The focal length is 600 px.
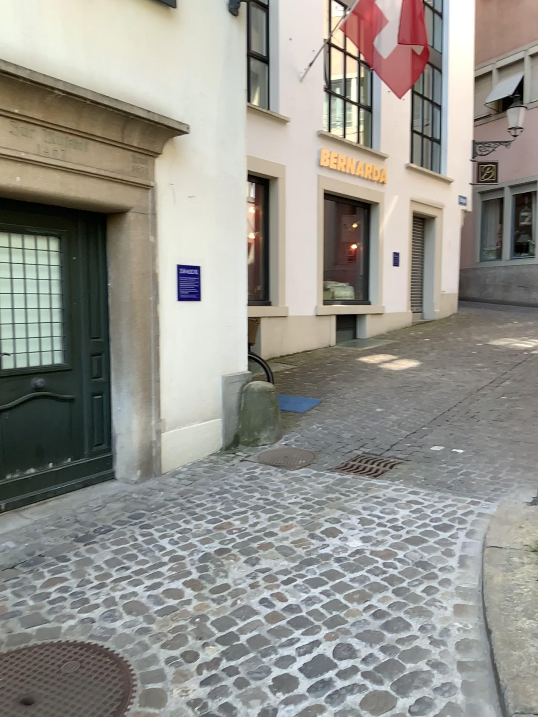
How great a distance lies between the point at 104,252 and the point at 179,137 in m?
1.04

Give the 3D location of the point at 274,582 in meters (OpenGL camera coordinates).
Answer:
(0.02, -1.05, -2.79)

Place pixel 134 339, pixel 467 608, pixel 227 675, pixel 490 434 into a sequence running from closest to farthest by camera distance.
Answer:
pixel 227 675
pixel 467 608
pixel 134 339
pixel 490 434

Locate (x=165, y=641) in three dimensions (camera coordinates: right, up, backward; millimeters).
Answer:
(-414, -1126, -2371)

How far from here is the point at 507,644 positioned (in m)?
2.18

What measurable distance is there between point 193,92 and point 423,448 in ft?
11.0

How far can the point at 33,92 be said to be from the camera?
344 cm

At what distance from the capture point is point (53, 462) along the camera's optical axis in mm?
4078

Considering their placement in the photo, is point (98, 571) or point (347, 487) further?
point (347, 487)

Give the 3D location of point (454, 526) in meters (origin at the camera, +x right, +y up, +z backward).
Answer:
(1.01, -0.94, -3.31)

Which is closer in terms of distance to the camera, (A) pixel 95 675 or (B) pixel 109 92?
(A) pixel 95 675

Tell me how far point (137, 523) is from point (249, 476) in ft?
3.59

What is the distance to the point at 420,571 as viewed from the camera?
2834mm

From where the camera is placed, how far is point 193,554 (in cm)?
313

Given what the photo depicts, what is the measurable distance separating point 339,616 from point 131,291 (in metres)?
2.67

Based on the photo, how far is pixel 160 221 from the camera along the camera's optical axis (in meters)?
4.43

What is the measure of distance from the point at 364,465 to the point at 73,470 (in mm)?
2113

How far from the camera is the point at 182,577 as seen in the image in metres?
2.88

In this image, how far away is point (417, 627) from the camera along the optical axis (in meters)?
2.40

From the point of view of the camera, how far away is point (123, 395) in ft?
14.2

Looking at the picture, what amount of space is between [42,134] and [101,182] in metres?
0.49

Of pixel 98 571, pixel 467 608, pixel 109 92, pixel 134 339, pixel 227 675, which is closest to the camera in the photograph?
pixel 227 675

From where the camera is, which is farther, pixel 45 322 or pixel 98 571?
pixel 45 322
